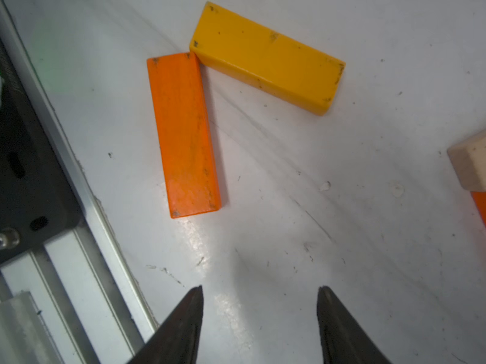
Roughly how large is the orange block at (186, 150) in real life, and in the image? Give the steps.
Physical size ≈ 8.6 cm
Edges: (171, 55), (196, 213)
Size in pixels = √((196 - 171)² + (213 - 55)²) = 160 px
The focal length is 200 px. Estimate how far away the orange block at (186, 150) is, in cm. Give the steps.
Distance = focal length × physical size / size in pixels = 200 × 8.6 / 160 = 10.8 cm
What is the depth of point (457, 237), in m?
0.134
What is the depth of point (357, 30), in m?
0.132
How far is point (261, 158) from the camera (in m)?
0.129
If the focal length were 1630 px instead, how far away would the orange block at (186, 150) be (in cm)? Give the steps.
Distance = focal length × physical size / size in pixels = 1630 × 8.6 / 160 = 87.6 cm
